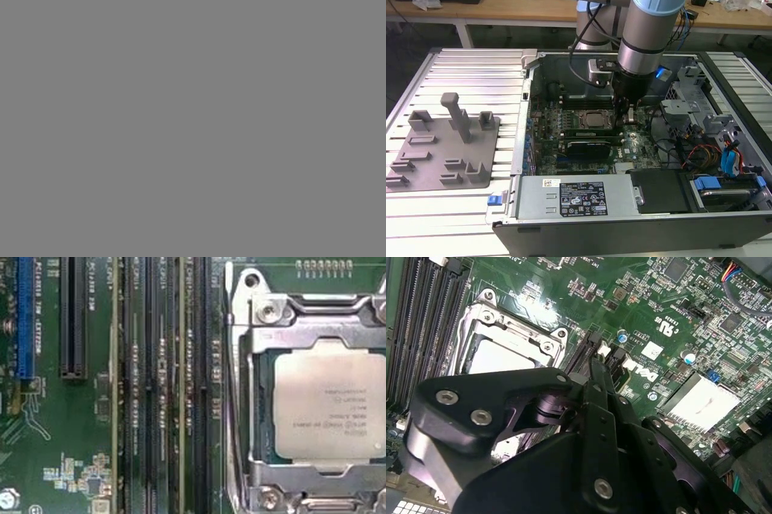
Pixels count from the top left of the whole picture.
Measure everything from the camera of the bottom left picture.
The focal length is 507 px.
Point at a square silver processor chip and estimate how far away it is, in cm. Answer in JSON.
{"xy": [331, 405], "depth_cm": 18.5}
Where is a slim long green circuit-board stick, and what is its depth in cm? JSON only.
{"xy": [175, 358], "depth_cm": 19.1}
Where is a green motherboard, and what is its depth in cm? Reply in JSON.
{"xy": [75, 460], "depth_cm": 19.2}
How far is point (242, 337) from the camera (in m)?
0.190
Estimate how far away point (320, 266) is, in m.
0.193
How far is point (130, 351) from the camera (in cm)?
19.1
